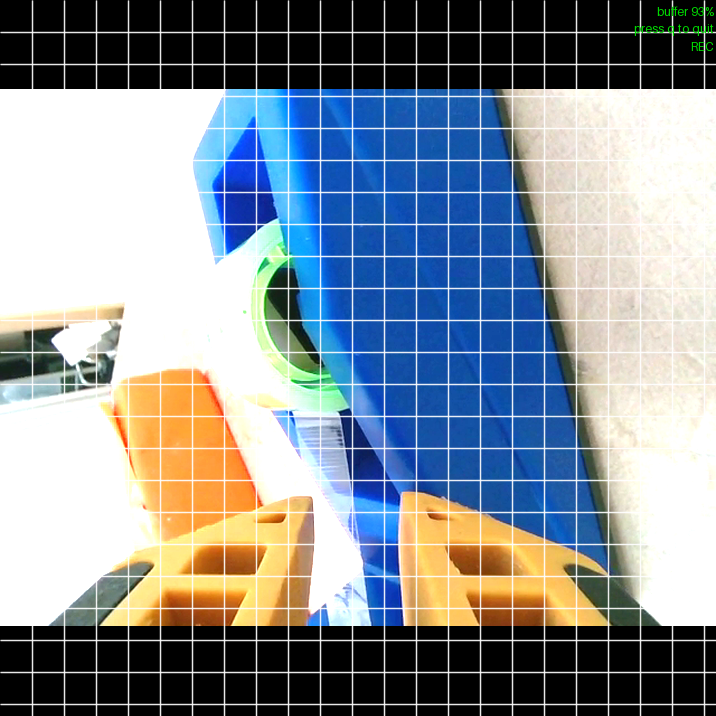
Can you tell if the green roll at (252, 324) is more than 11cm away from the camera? nope
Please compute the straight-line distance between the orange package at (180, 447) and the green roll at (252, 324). It comes to 25.6cm.
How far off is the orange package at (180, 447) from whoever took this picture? It's about 31.0cm away.
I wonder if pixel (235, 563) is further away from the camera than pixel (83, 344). nope
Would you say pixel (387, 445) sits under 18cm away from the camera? yep
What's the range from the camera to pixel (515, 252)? 10.7cm.
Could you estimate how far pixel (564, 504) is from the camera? 10.2cm, roughly.
